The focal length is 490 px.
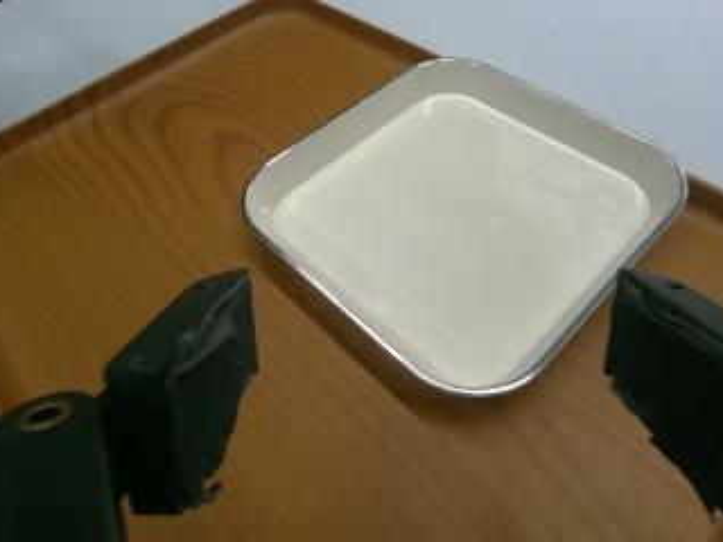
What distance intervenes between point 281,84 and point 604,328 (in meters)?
0.23

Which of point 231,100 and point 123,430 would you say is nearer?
point 123,430

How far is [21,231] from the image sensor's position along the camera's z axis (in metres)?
0.26

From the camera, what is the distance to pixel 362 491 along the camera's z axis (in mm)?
164

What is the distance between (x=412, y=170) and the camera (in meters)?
0.24

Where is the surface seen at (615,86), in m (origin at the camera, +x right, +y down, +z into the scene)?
(0.141, -0.102, 0.263)

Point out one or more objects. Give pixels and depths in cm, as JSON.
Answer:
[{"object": "dish", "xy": [466, 220], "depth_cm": 22.0}]

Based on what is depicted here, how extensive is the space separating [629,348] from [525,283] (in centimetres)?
11.3

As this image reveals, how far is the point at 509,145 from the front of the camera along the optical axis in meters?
0.24

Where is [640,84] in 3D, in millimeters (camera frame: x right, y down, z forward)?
(154, -103, 261)

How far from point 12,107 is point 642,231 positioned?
1.250 feet

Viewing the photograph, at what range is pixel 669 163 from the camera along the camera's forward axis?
0.665ft

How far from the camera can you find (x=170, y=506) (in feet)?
0.23

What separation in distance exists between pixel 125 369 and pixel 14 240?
23.9 cm

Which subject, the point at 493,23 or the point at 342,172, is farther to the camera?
the point at 493,23

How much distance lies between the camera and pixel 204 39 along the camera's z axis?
1.091ft

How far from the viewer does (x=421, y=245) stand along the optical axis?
0.707 ft
